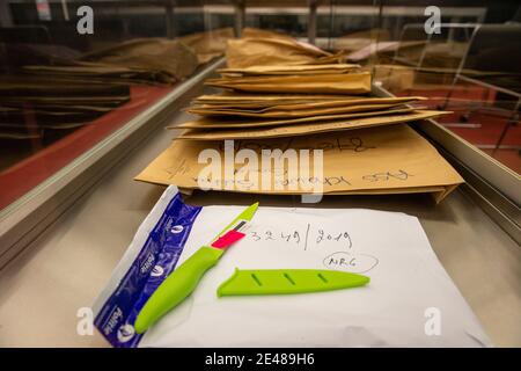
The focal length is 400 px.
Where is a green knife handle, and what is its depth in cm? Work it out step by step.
Location: (176, 286)
Edge pixels: (136, 331), (215, 248)
Apparent span = sqrt((215 - 136)**2 + (331 - 248)**2) = 115 px
Real span ~ 8.7 cm
Depth = focal length * real span / apparent span = 400 * 8.7 / 115 = 30.3 cm
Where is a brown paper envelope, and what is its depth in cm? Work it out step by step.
Location: (339, 162)
Edge pixels: (136, 179), (446, 162)
Apparent span = sqrt((446 - 136)**2 + (179 - 162)**2) = 310 px
Real span ~ 36.7 cm
Depth = focal length * real span / apparent span = 400 * 36.7 / 310 = 47.4 cm
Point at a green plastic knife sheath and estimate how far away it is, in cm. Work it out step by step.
Location: (287, 282)
Edge pixels: (219, 286), (368, 278)
Apparent span = sqrt((368 - 219)**2 + (286 - 278)**2) = 149 px
Real span ~ 11.5 cm
Depth = focal length * real span / apparent span = 400 * 11.5 / 149 = 30.9 cm
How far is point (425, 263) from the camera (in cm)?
33.7
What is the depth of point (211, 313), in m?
0.29
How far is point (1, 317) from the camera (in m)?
0.30
